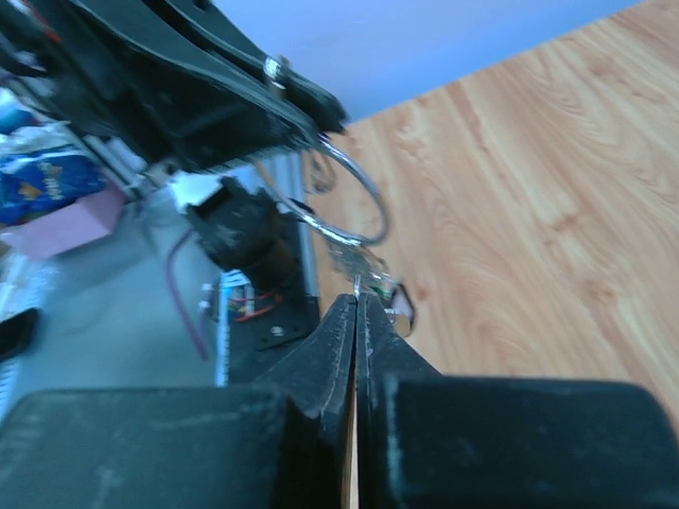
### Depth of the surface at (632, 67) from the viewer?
55.8 cm

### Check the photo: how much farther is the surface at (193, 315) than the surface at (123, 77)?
40.0 cm

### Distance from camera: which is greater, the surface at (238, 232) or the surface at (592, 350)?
the surface at (238, 232)

